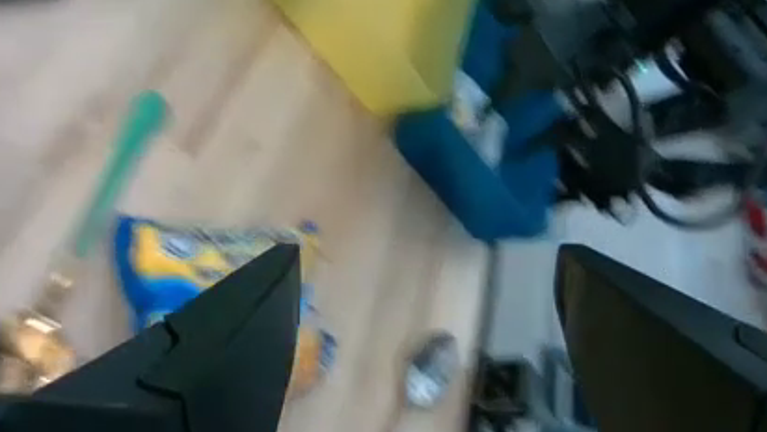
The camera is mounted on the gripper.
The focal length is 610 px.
Would packing the green handle away shrink the tally of items right of the gripper in the camera's view?
Answer: No
Would shoving the green handle leftward bring it closer to the middle of the picture?
Answer: No
